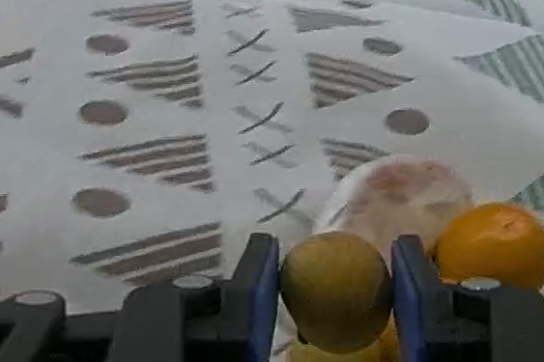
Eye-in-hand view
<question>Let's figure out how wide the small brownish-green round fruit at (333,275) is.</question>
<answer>0.020 meters</answer>
